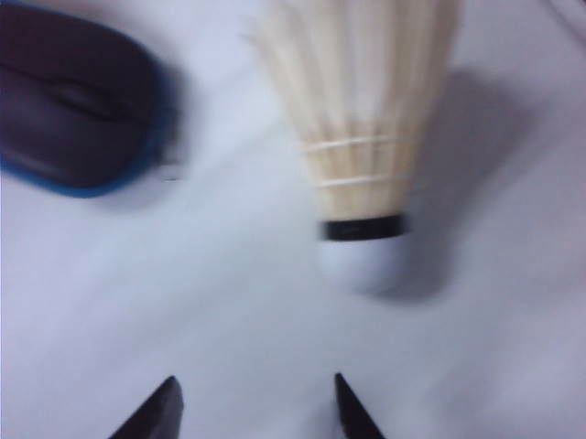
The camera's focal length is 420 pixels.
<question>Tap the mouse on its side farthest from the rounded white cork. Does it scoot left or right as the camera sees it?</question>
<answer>right</answer>
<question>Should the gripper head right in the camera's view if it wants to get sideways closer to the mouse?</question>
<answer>no</answer>
